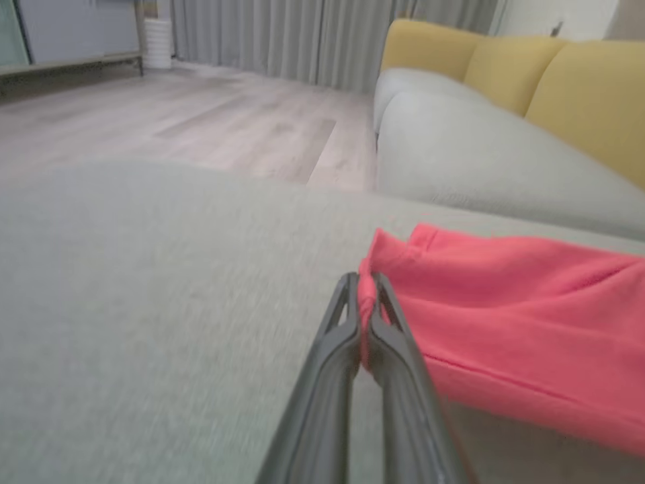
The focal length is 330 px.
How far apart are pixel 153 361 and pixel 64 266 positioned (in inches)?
4.11

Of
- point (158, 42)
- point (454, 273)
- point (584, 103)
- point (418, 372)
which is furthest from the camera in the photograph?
point (158, 42)

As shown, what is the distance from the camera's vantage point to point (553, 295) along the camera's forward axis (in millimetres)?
192

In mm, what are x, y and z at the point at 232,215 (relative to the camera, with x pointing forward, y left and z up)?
(288, 74, 22)

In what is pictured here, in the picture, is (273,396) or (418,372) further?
(273,396)

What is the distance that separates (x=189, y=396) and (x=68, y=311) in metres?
0.091

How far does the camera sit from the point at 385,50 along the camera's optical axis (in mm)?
2515

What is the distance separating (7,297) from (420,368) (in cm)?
23.2

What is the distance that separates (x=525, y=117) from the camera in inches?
55.39

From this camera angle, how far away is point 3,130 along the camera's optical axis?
4.598 feet

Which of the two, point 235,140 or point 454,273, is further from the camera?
point 235,140

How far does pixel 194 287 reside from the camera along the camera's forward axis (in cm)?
20.7

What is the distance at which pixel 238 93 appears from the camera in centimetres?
255.5

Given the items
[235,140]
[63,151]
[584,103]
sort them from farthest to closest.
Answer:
1. [235,140]
2. [63,151]
3. [584,103]

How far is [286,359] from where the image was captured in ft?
0.547

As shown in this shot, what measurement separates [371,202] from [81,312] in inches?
9.94

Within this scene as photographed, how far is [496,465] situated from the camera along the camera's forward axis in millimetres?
127

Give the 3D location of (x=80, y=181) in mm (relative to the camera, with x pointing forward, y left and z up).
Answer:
(329, 223, 56)

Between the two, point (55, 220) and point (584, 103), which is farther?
point (584, 103)

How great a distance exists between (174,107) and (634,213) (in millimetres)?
2117

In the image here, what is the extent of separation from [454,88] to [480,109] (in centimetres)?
66.4

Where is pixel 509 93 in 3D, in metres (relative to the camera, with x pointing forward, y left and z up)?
(1.565, -0.932, 0.747)

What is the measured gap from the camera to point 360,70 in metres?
3.245
